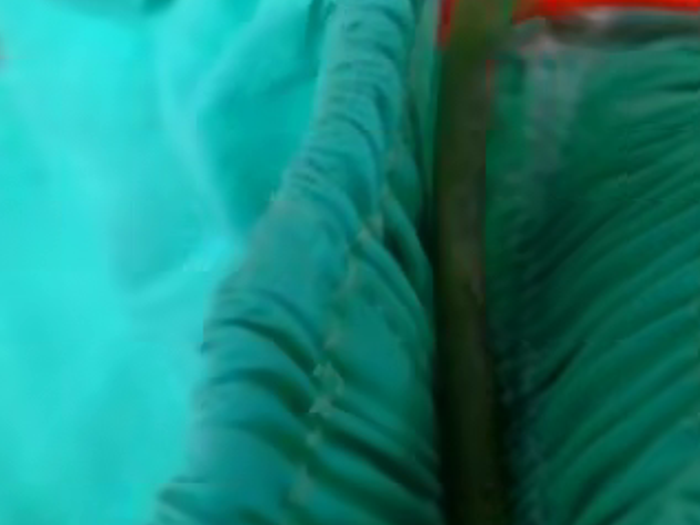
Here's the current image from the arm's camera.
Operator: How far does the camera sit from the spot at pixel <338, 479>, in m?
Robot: 0.069 metres.
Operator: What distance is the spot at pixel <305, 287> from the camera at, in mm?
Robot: 70 millimetres.
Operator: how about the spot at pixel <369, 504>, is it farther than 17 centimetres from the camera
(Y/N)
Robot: N.
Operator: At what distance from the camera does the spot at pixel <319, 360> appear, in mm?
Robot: 69 millimetres.
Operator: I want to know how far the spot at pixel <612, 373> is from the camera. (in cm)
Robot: 7.4 centimetres.
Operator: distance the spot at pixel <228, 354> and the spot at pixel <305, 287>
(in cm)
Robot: 0.8 centimetres.
